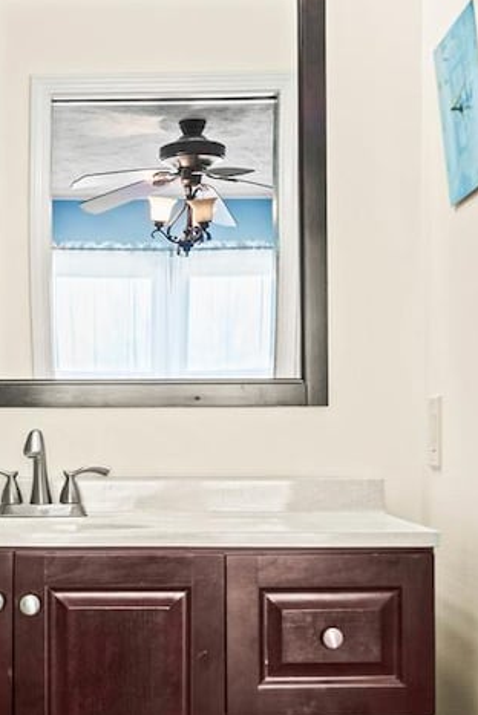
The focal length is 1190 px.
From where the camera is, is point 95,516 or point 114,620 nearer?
point 114,620

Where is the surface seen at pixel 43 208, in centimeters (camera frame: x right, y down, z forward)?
(-37, -28, 225)

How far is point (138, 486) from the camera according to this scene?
2.21m

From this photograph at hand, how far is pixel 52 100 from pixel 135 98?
0.16m

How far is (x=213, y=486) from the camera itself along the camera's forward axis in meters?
2.22

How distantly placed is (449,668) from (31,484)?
0.81 m

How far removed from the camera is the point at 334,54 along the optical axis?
2.33 m

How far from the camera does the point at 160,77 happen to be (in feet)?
7.52

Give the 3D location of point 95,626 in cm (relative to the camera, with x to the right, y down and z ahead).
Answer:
(-21, 40, 172)

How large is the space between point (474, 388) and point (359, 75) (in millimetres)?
728

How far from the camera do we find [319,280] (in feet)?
7.48

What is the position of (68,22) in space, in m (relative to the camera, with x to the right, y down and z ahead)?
(-0.32, -0.63, 2.29)

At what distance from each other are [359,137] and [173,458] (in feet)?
2.31

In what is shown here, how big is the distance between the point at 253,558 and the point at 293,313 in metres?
0.66

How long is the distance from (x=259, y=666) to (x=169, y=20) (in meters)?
1.24

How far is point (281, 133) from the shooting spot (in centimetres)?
230

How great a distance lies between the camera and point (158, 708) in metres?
1.72

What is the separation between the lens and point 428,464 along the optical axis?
7.33 ft

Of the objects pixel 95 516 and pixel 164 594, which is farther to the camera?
pixel 95 516

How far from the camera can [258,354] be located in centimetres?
227
